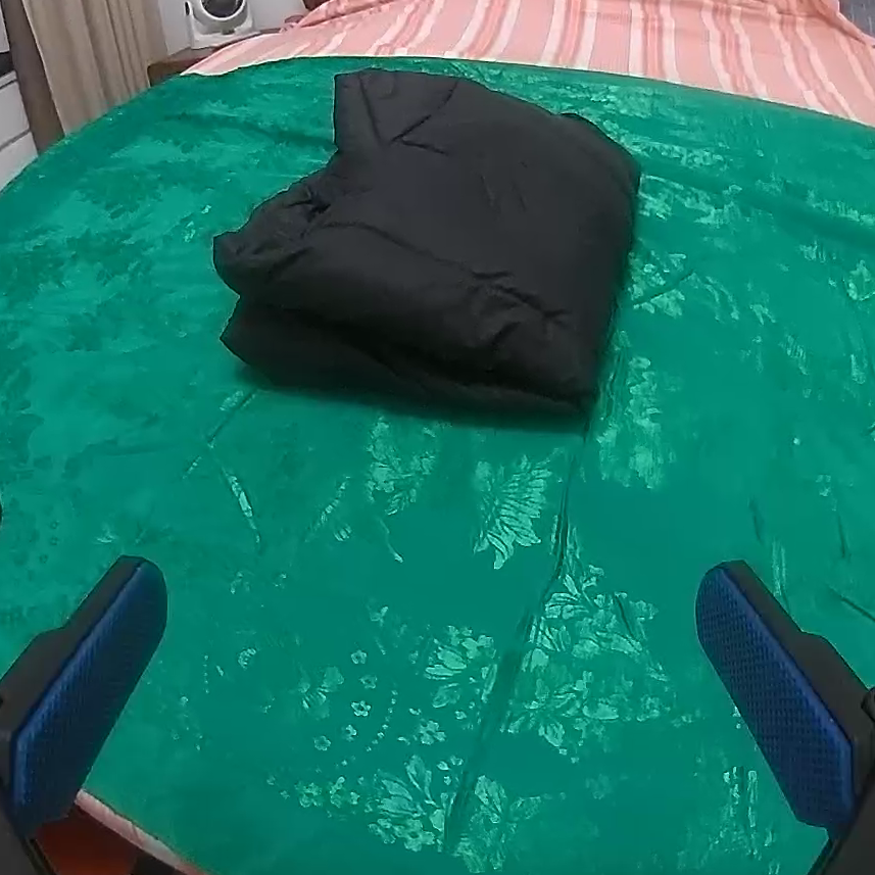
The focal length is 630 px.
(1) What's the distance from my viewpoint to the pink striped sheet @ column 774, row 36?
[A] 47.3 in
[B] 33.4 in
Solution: A
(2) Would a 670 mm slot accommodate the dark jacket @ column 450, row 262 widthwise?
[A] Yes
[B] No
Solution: A
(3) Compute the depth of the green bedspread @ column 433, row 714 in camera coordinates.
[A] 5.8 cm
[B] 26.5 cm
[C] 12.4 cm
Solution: B
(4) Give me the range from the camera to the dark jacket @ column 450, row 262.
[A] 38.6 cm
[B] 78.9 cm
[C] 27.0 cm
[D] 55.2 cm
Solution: A
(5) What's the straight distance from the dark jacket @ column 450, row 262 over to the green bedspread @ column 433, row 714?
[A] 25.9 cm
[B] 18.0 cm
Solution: A
